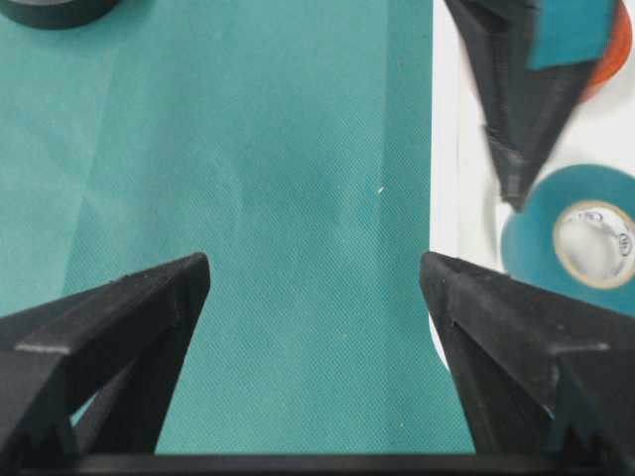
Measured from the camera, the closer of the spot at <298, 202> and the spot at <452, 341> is the spot at <452, 341>.
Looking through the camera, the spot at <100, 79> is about 29.2 cm away.
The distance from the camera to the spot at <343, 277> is 27.8 cm.
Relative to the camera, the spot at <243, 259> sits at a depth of 27.5 cm.
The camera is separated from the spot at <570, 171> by 28.0 cm.
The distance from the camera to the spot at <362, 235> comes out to 28.4 cm.
